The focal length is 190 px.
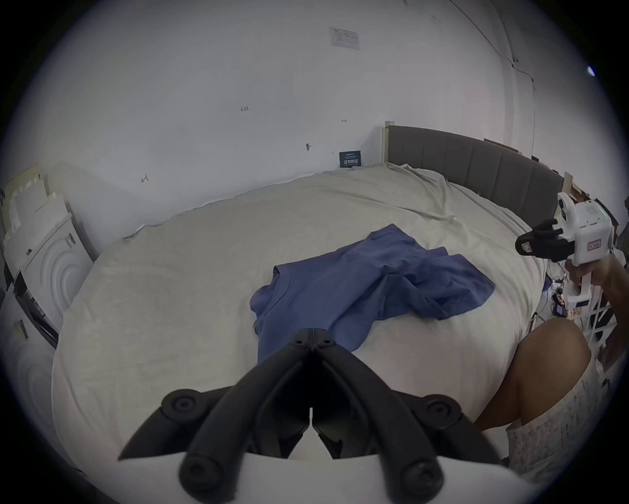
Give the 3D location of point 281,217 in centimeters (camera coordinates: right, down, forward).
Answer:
(-11.2, -11.7, 60.4)

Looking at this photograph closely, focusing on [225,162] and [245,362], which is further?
[225,162]

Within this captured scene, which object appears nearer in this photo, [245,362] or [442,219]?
[245,362]

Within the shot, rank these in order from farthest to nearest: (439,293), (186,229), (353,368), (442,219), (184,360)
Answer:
(186,229) > (442,219) > (439,293) > (184,360) > (353,368)

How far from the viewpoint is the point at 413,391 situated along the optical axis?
0.625ft

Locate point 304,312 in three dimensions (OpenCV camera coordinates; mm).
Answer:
(-16, 94, 281)

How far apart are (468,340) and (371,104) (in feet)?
4.608

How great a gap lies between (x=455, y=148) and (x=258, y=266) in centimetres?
103.9

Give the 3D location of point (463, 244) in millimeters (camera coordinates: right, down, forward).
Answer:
(429, -23, 426)

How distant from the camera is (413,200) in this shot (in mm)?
647

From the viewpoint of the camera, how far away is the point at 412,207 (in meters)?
0.595

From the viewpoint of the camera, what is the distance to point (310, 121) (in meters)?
0.927

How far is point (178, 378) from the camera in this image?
208 mm

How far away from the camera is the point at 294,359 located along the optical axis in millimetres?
78

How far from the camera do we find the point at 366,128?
1078 mm

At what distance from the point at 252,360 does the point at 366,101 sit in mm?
1457

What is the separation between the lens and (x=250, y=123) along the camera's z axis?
80.4cm

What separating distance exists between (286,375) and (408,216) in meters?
0.604

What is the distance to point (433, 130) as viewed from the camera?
0.743 metres

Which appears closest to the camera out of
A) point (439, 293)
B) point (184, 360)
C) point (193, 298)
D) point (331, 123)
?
point (184, 360)

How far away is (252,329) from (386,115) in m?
1.519

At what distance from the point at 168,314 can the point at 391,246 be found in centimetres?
54.5
